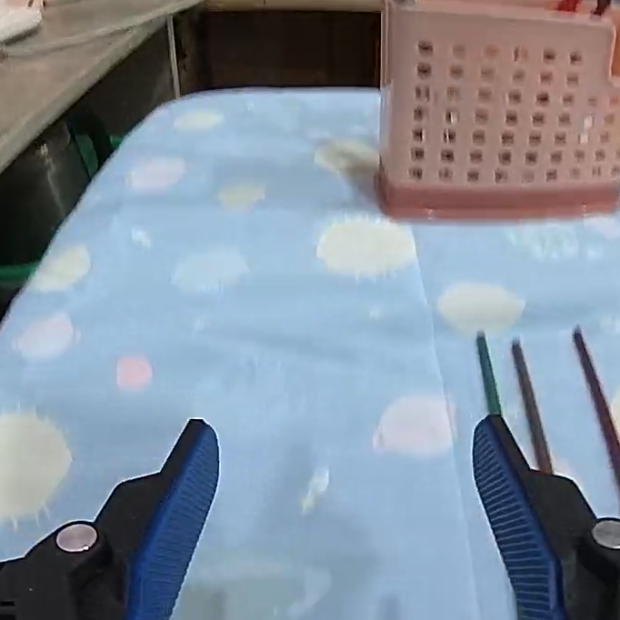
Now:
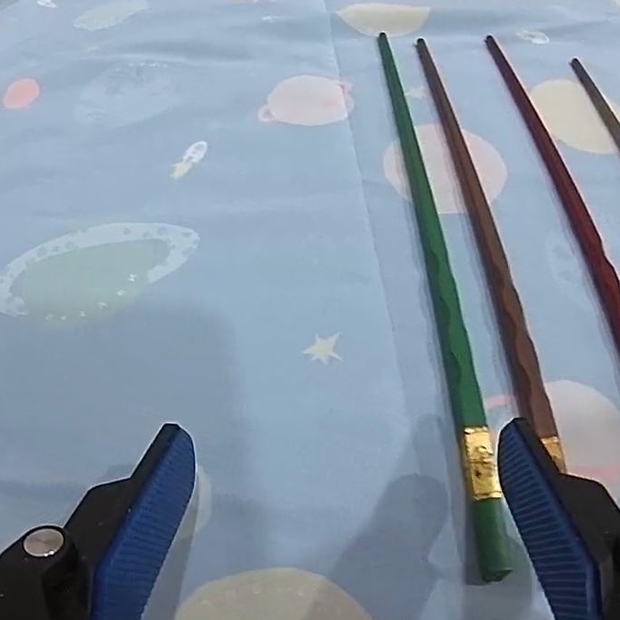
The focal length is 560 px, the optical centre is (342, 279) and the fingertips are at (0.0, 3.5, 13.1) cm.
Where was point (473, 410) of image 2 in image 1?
out of view
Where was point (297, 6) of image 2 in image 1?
[398, 291]
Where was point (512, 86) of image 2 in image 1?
[595, 395]
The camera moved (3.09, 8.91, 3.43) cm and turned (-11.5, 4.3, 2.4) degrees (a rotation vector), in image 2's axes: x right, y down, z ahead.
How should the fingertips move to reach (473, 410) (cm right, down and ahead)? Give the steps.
Match in image 1: out of view, so can't triangulate
Estimated depth ≈ 14.4 cm
Right of the camera ≈ 3.5 cm
Down from the camera ≈ 3.5 cm
Offset = (right, down, depth) - fingertips = (3.5, 3.5, 14.4) - (0.0, 3.5, 13.1) = (3.5, 0.0, 1.3) cm
Between the fingers? maybe
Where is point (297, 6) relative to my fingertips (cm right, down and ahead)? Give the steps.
Match in image 1: (398, 291)
Lens distortion: too large to triangulate
Estimated depth ≈ 28.1 cm
Right of the camera ≈ -2.5 cm
Down from the camera ≈ -15.0 cm
Offset = (right, down, depth) - fingertips = (-2.5, -15.0, 28.1) - (0.0, 3.5, 13.1) = (-2.5, -18.5, 15.0) cm
Between the fingers? no
